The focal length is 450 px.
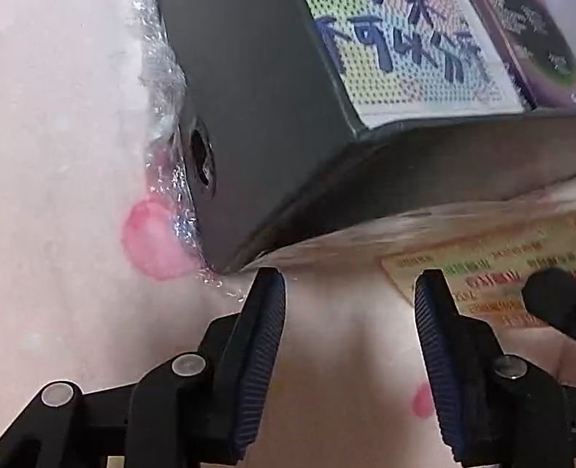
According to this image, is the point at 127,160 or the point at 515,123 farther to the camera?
the point at 127,160

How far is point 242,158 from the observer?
117 mm

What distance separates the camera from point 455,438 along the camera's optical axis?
7.3 cm

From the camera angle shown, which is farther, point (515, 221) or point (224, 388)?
point (515, 221)

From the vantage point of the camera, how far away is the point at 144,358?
15.2 centimetres

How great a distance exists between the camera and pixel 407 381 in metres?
0.20

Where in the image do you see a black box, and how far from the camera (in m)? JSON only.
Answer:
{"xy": [270, 101], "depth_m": 0.097}

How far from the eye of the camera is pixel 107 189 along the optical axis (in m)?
0.16

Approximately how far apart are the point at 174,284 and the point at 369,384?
95 mm

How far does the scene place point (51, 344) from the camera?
0.463ft

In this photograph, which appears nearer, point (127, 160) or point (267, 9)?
point (267, 9)

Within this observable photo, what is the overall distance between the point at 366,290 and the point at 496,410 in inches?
5.03

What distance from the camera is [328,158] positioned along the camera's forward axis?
0.270 ft

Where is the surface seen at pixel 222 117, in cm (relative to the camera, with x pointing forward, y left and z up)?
(12.5, 1.9, 3.3)

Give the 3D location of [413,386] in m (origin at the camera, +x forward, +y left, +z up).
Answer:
(0.197, -0.056, -0.073)

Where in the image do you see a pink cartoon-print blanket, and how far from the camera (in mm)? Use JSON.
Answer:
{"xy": [22, 130], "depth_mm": 157}

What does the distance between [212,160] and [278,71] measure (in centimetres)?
5.3

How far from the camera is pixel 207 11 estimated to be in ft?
0.41

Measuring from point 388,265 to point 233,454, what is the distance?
0.14 metres
